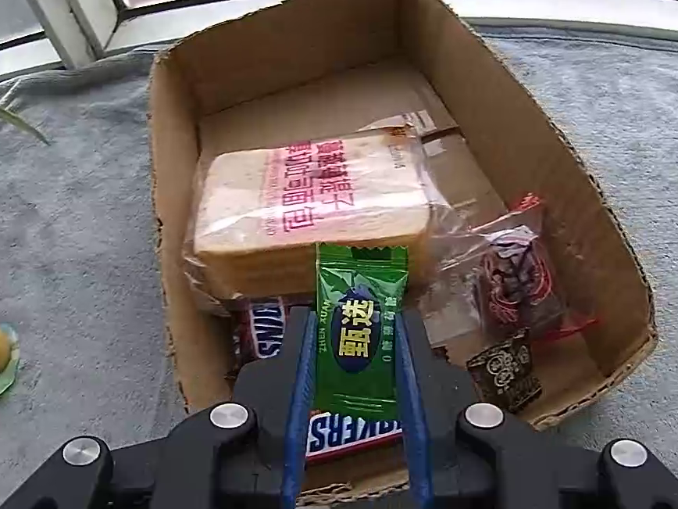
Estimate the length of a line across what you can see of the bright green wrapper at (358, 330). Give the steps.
Real span ≈ 4.6 cm
Edge pixels: (354, 416), (362, 248)
Apparent span = sqrt((362 - 354)^2 + (416 - 248)^2) = 168 px
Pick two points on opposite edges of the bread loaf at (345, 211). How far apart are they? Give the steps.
Real span ≈ 9.7 cm
Edge pixels: (193, 235), (428, 198)
Apparent span = sqrt((428 - 193)^2 + (235 - 198)^2) = 238 px
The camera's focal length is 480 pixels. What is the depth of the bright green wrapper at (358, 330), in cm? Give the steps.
Depth = focal length * real span / apparent span = 480 * 4.6 / 168 = 13.1 cm
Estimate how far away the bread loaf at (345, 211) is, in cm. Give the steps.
Depth = focal length * real span / apparent span = 480 * 9.7 / 238 = 19.6 cm
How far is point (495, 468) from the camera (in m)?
0.069
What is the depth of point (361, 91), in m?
0.307
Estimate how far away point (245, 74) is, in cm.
30.1
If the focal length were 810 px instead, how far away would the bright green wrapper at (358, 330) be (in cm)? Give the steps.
Depth = focal length * real span / apparent span = 810 * 4.6 / 168 = 22.2 cm
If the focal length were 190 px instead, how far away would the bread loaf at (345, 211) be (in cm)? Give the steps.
Depth = focal length * real span / apparent span = 190 * 9.7 / 238 = 7.7 cm
